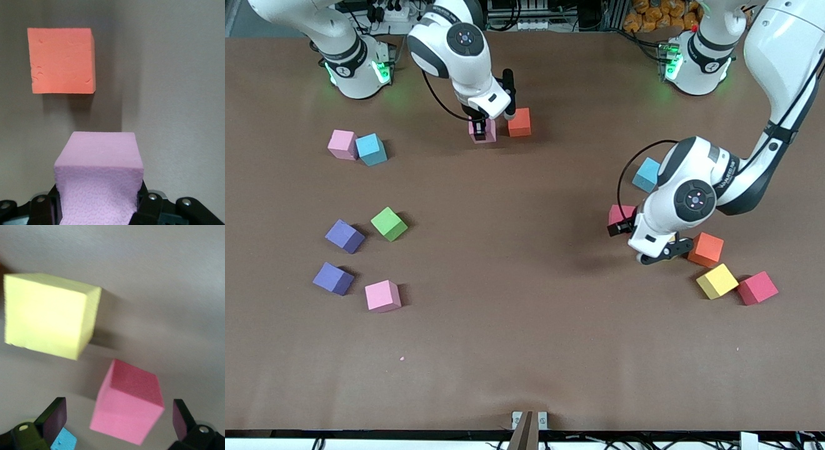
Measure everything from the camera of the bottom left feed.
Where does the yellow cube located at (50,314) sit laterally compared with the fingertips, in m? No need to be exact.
It comes to 0.05 m to the left.
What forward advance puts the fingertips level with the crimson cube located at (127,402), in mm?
15 mm from the fingertips.
